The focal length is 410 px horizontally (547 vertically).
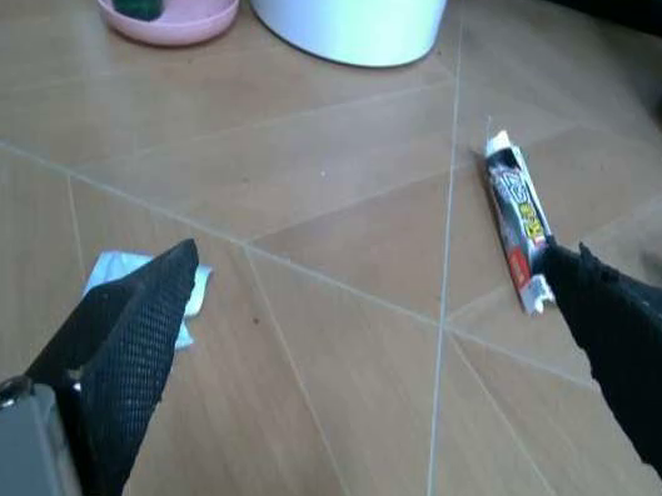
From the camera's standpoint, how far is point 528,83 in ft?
2.282

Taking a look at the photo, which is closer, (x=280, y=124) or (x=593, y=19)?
(x=280, y=124)

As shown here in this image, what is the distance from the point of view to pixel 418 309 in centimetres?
39.4

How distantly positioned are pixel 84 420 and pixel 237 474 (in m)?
0.245

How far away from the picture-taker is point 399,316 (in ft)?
1.267

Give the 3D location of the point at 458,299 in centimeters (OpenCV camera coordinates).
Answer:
(13.0, 3.9, 40.9)

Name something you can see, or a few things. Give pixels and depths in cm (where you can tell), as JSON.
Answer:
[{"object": "wrapper", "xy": [516, 214], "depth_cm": 45.1}, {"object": "white wad", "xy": [117, 272]}]

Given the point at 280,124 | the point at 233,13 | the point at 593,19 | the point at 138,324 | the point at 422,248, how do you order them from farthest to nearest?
the point at 593,19 → the point at 233,13 → the point at 280,124 → the point at 422,248 → the point at 138,324

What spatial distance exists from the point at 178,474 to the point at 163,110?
34.7cm

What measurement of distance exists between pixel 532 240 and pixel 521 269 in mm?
27

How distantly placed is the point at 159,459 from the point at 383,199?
0.306 m

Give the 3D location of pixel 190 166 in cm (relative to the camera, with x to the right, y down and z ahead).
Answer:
(-15.8, -6.9, 45.4)

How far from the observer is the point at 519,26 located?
2.733 feet

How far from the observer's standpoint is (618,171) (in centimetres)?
58.6

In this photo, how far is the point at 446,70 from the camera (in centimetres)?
67.3

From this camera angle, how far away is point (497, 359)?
377mm

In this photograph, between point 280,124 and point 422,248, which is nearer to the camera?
point 422,248

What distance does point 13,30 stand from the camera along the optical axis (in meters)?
0.551
